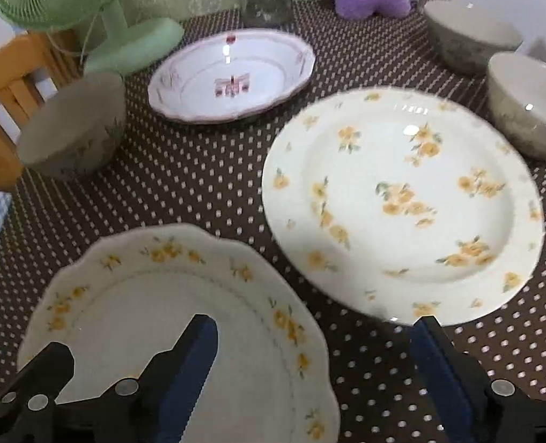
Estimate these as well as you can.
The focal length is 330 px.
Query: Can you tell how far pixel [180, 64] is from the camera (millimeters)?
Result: 341
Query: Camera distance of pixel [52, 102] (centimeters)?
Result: 27.9
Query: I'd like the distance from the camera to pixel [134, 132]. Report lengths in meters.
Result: 0.325
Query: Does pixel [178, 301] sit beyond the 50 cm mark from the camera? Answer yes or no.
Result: no
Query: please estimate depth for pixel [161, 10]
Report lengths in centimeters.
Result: 47.5
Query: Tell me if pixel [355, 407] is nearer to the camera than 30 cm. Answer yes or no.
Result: yes
